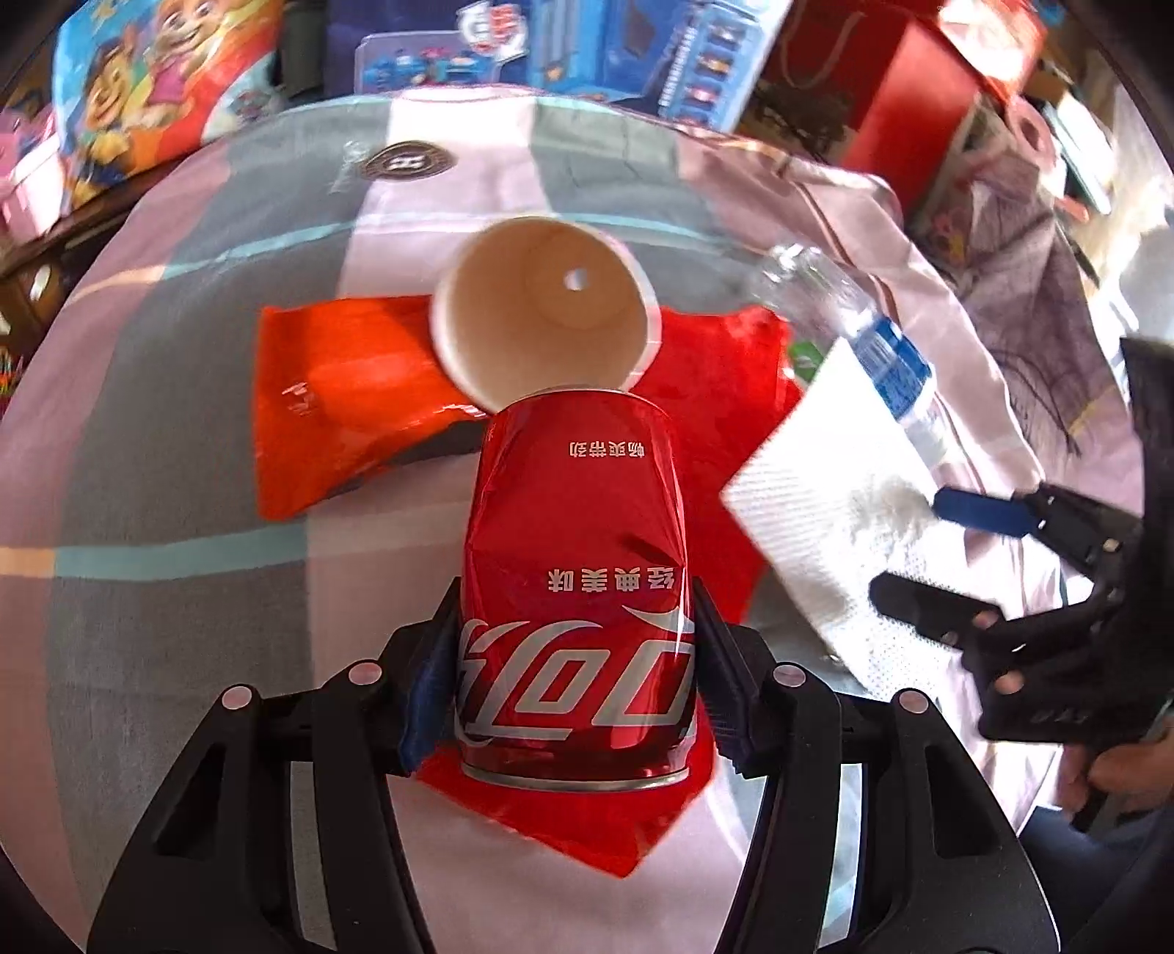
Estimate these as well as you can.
- Hit the white paper towel near (833, 498) sideways toward the farthest side edge of the frame. Which way is that, left or right?
- Left
- Would the white paper towel near (833, 498) be on the right or left hand side of a person facing the camera head-on?
- Left
